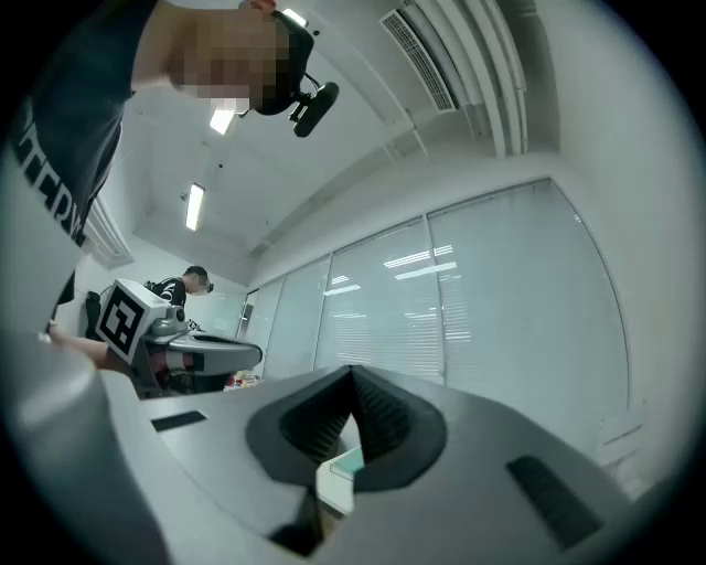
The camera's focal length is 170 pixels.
### Quick one: depth of the point at (257, 192)?
About 231 centimetres

### depth of the point at (356, 208)
About 204 centimetres

### closest to cam between the point at (325, 344) and the point at (397, 180)?
The point at (325, 344)

### Find the distance between the point at (477, 153) and the point at (408, 136).
About 94 centimetres

### What's the distance from my viewpoint to the point at (408, 136)?
About 171 centimetres

### distance from camera to the point at (477, 153)?
About 121 centimetres

### From this vantage point, how far off is the point at (418, 166)?
About 166 centimetres

### Work out how far the point at (356, 208) is from the point at (325, 344).
About 165 centimetres

